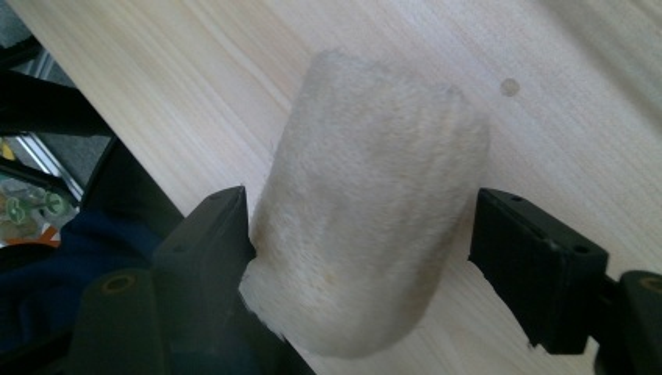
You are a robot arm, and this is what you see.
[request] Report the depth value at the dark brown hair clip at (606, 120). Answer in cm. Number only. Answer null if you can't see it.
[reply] null
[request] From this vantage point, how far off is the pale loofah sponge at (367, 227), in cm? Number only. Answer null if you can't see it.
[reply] 7.4
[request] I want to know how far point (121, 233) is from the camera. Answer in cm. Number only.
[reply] 27.7
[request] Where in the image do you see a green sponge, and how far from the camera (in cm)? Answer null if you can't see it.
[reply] null
